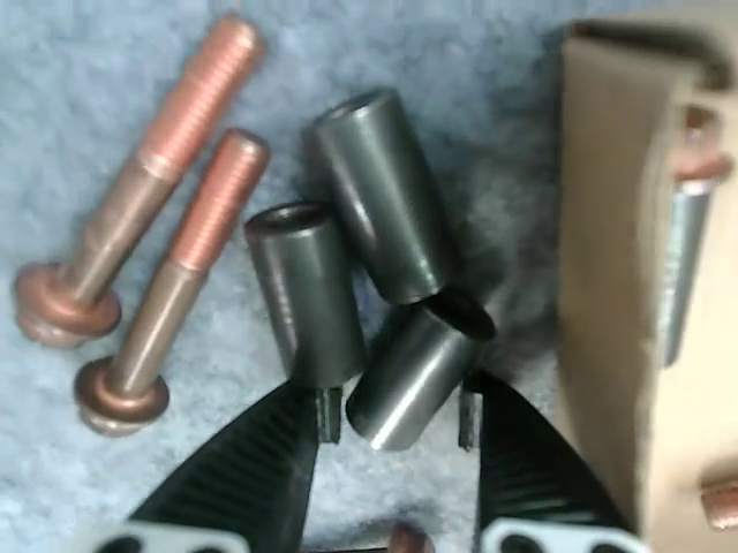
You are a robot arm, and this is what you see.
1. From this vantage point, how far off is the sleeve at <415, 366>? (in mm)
96
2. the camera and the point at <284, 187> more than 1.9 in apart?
yes
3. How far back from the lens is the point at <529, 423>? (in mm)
99
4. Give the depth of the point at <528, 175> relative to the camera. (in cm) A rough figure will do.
9
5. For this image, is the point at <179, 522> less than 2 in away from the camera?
no
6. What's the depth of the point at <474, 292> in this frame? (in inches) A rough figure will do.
4
